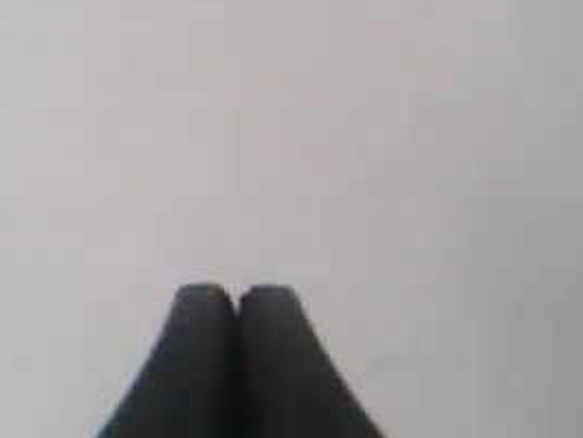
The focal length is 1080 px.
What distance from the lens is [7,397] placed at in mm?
267

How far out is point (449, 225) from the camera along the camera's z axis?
265 millimetres

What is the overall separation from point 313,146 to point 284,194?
1.5 centimetres

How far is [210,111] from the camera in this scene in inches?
11.14

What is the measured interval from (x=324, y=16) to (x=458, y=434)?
11.1cm

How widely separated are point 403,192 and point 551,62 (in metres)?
0.050

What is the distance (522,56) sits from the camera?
0.277 m

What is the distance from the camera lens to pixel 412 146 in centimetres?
27.3

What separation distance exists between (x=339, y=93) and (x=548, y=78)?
0.052 m

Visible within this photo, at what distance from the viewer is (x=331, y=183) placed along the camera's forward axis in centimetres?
27.3

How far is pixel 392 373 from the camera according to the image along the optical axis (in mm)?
256

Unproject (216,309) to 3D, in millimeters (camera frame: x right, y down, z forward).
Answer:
(-8, 9, 110)

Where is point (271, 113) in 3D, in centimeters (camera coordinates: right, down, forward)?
(-0.5, -2.7, 28.0)

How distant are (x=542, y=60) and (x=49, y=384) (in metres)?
0.146

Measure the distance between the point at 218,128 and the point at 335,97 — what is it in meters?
0.031

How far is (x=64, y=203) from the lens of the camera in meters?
0.280

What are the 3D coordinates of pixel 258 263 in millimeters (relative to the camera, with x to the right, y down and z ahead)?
(-8, 11, 268)

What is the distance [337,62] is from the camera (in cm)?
28.2
